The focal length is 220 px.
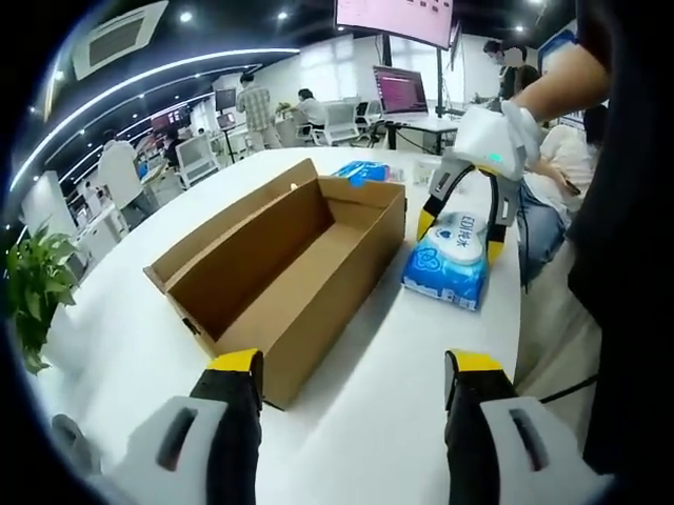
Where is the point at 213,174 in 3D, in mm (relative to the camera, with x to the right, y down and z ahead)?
(-1629, -985, 2163)

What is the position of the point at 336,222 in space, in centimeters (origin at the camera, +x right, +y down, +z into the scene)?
(-2.3, -6.0, 39.1)

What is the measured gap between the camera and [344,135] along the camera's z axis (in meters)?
2.750

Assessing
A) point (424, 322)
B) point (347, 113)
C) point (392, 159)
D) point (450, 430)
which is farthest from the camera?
point (347, 113)

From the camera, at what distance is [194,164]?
1928mm

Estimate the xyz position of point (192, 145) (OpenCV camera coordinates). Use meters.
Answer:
(-1.768, -1.245, 1.798)

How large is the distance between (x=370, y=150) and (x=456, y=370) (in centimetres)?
83.6

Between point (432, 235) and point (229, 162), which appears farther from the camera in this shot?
point (229, 162)

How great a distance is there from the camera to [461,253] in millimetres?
225

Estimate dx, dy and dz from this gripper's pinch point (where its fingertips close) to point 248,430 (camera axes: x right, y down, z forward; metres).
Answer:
(-0.036, 0.016, -0.066)

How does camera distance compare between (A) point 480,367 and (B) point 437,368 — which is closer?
(A) point 480,367

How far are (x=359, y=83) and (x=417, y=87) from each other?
13.301 feet

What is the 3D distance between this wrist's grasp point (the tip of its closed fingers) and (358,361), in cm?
10.1

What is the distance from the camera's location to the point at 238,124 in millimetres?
2847

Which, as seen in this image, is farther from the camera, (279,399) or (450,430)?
(279,399)

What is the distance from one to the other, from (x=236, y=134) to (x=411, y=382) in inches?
161.00

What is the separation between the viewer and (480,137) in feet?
0.494

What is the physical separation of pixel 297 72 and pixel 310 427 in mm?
6093

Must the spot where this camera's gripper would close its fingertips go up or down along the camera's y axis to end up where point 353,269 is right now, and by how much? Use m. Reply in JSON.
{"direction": "up", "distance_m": 0.038}

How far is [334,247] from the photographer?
345 mm

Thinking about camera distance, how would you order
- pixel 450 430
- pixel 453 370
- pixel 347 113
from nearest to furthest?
1. pixel 450 430
2. pixel 453 370
3. pixel 347 113

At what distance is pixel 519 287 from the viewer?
9.65 inches

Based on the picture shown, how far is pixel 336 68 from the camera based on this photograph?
3.586 m

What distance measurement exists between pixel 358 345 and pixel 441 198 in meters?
0.194

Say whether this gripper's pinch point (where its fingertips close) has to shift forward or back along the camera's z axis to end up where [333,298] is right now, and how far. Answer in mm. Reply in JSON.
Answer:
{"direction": "forward", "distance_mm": 65}

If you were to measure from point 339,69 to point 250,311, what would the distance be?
5.314m

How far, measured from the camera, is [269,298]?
27.9cm
